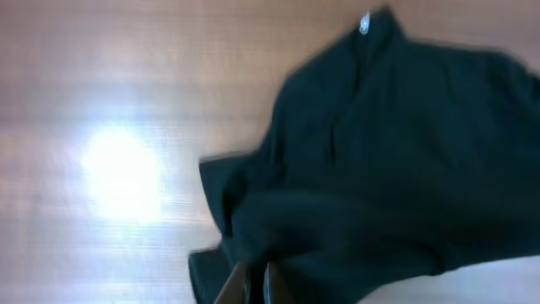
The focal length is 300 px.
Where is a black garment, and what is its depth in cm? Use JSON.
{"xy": [393, 187], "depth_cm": 37.9}
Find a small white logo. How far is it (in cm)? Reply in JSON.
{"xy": [364, 23], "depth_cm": 41.3}
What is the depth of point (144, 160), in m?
0.387
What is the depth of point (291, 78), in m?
0.403
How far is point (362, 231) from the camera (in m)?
0.362
